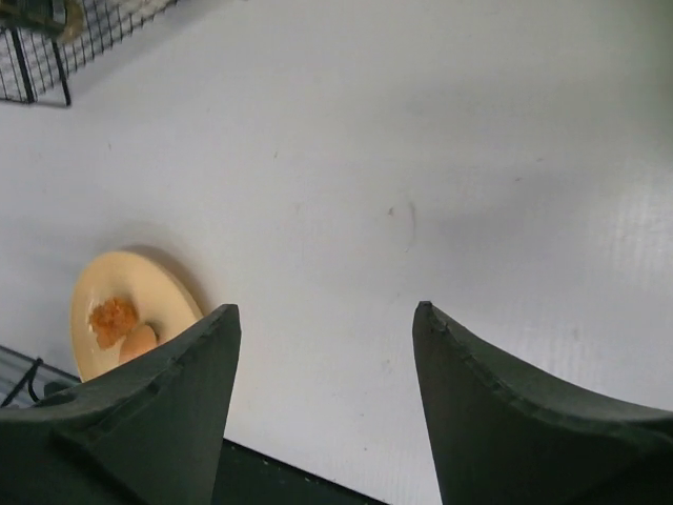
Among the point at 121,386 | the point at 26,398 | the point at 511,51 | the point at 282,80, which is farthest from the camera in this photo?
the point at 26,398

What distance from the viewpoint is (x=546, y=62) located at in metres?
0.266

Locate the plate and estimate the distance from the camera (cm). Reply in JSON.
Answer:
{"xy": [148, 279], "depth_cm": 44.0}

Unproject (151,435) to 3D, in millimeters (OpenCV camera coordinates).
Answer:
(-31, 30, 74)

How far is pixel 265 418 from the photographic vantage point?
40.7cm

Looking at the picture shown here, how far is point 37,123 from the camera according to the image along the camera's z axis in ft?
1.635

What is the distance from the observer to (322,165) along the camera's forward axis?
343 mm

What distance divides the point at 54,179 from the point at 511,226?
1.570 ft

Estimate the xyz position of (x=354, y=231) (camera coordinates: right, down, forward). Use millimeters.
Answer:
(14, -15, 339)

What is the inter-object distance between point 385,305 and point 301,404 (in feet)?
0.403

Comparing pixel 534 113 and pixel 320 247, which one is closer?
pixel 534 113

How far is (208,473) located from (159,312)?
364 mm

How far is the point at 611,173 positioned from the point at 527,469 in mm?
246

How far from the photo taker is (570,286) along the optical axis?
0.278 m

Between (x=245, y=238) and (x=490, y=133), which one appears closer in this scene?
(x=490, y=133)

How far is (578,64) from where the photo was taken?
0.848 feet

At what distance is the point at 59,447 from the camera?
5.0 cm

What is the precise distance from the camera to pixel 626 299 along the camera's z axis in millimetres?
265
